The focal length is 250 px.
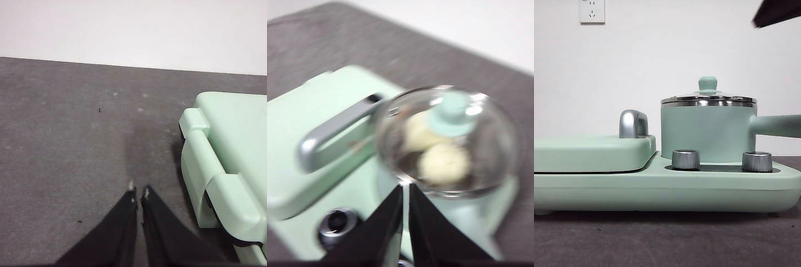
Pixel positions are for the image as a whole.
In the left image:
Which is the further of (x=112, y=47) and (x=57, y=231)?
(x=112, y=47)

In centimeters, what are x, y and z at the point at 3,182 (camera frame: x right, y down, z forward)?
(-14.8, 5.5, 29.2)

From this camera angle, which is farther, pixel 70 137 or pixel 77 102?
pixel 77 102

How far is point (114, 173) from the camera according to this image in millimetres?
318

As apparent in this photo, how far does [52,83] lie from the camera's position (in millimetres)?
549

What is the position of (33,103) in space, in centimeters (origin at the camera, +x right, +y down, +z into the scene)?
(-18.0, -5.5, 46.3)

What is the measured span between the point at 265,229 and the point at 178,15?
594mm

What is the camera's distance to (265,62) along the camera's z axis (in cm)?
72.0

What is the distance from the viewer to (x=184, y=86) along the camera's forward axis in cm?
60.5

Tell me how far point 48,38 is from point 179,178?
52.4cm

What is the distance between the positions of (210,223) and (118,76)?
0.46 meters

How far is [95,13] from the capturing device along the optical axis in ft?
2.06

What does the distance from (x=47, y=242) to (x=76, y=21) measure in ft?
1.82

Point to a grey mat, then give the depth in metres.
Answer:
[53, 144], 0.359 metres

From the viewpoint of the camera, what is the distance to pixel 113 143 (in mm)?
376

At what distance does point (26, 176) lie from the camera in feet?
0.99

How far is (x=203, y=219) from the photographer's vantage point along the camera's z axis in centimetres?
24.6

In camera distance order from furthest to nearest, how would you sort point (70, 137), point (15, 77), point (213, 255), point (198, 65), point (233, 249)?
point (198, 65)
point (15, 77)
point (70, 137)
point (233, 249)
point (213, 255)
